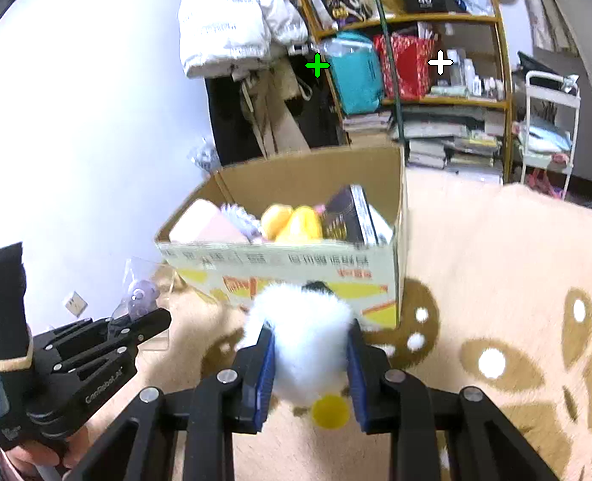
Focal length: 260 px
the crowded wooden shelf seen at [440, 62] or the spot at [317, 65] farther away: The spot at [317, 65].
